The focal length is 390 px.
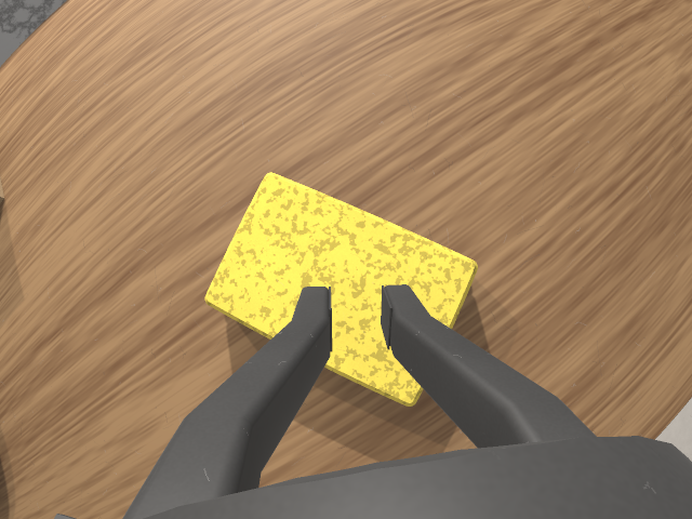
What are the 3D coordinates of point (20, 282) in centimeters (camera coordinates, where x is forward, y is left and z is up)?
(21.9, 24.5, -1.8)

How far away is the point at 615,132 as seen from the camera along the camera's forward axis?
0.638ft

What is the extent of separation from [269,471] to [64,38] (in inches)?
15.81

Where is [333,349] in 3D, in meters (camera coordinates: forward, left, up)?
(0.168, 0.005, -0.040)

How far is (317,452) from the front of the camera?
0.605ft

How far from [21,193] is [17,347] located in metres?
0.123

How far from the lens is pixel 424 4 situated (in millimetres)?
220

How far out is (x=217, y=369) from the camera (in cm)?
19.6

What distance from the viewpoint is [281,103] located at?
21.7cm

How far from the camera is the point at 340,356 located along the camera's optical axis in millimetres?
167

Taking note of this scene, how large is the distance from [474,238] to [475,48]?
125mm

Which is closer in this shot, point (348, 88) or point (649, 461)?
point (649, 461)

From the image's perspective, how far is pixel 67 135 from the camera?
23.4 centimetres

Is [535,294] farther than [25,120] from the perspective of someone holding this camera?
No

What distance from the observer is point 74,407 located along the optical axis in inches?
7.90

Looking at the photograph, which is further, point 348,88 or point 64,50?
point 64,50
